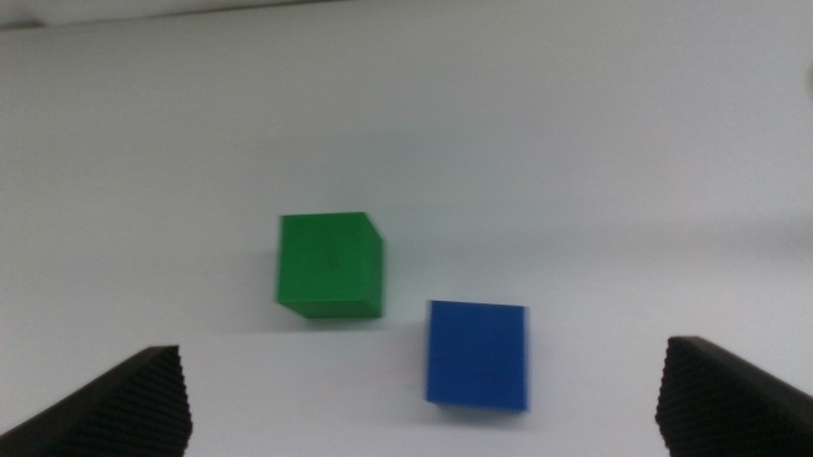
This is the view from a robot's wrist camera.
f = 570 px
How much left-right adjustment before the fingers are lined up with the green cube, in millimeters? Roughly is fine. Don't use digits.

Left: forty-nine millimetres.

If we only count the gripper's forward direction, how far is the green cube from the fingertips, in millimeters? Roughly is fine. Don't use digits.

One hundred ninety-six millimetres.

